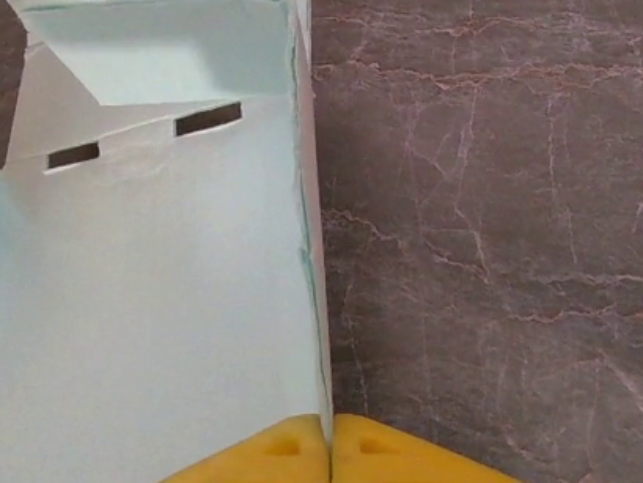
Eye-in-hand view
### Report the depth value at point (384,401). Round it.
0.16 metres.

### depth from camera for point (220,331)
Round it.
Roughly 0.15 metres.

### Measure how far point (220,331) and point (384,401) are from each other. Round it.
0.05 metres

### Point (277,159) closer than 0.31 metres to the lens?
Yes.

